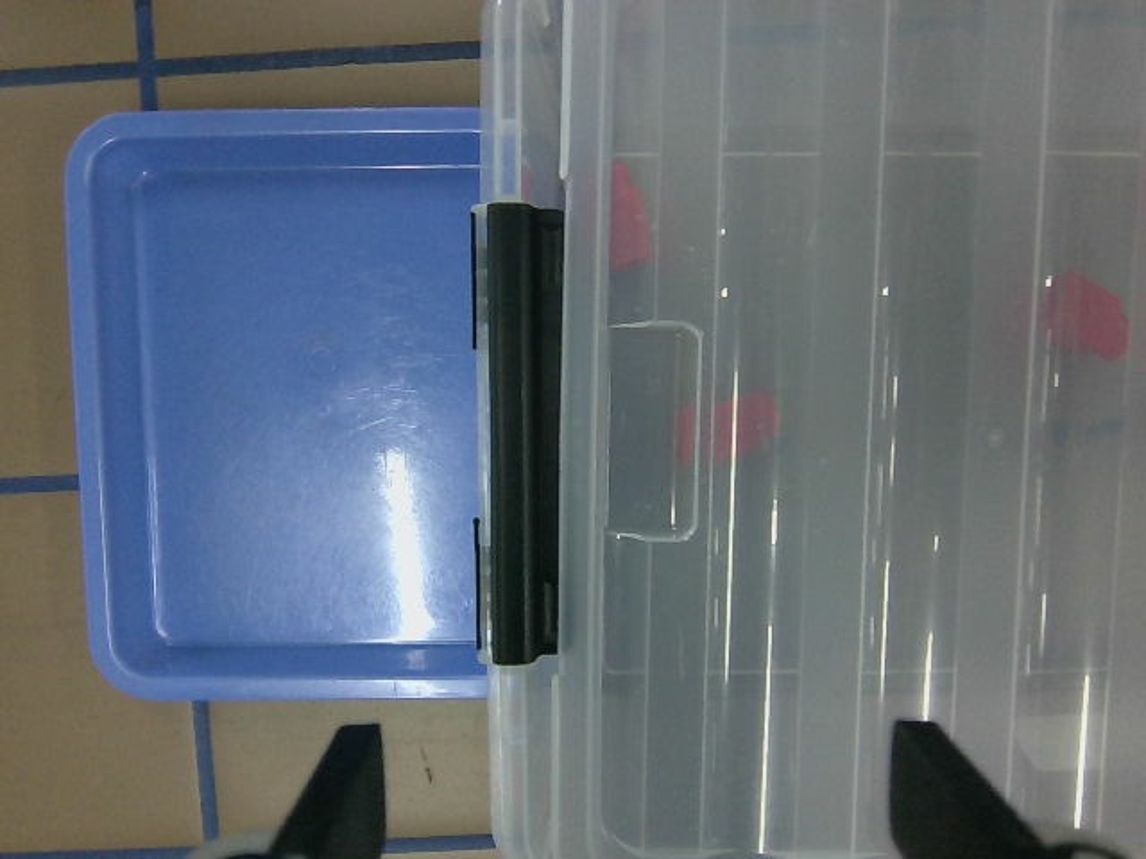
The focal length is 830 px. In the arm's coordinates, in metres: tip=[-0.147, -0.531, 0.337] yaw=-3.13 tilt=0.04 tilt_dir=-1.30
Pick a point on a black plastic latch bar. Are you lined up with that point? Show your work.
Black plastic latch bar: at (523, 233)
Where the gripper would land: (604, 491)
Gap right in the picture: about -0.033 m
Gap up in the picture: about 0.123 m
Picture right, in the arm's axes = (cos(yaw), sin(yaw)) = (cos(-3.13), sin(-3.13)) = (-1.000, -0.012)
Picture up, in the arm's axes = (-sin(yaw), cos(yaw)) = (0.012, -1.000)
Move = gap right * picture right + gap up * picture up = -0.033 * (-1.000, -0.012) + 0.123 * (0.012, -1.000) = (0.034, -0.123) m
New position = tip + move = (-0.147, -0.531) + (0.034, -0.123) = (-0.113, -0.654) m
Distance to move = sqrt(0.034^2 + (-0.123)^2) = 0.128 m
Lined up (within 0.02 m)? 0.128 >= 0.02, so no
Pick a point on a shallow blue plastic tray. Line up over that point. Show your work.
Shallow blue plastic tray: at (276, 410)
Where the gripper would land: (604, 491)
Gap right in the picture: about -0.193 m
Gap up in the picture: about 0.050 m
Picture right, in the arm's axes = (cos(yaw), sin(yaw)) = (cos(-3.13), sin(-3.13)) = (-1.000, -0.012)
Picture up, in the arm's axes = (-sin(yaw), cos(yaw)) = (0.012, -1.000)
Move = gap right * picture right + gap up * picture up = -0.193 * (-1.000, -0.012) + 0.050 * (0.012, -1.000) = (0.194, -0.048) m
New position = tip + move = (-0.147, -0.531) + (0.194, -0.048) = (0.047, -0.579) m
Distance to move = sqrt(0.194^2 + (-0.048)^2) = 0.200 m
Lined up before the move (within 0.02 m)? 0.200 >= 0.02, so no
